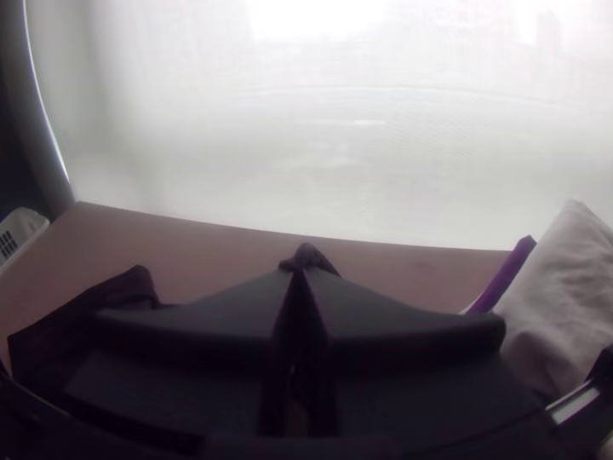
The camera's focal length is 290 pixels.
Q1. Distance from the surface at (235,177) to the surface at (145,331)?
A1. It's about 61.0 cm.

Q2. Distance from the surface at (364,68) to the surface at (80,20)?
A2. It's about 78.4 cm.

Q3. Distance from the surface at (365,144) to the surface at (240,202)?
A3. It's about 31.4 cm.

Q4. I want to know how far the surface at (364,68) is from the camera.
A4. Looks like 41.8 cm.

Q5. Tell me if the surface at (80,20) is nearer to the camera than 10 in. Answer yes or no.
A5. No.

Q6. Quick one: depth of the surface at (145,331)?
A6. Its depth is about 3.7 cm.

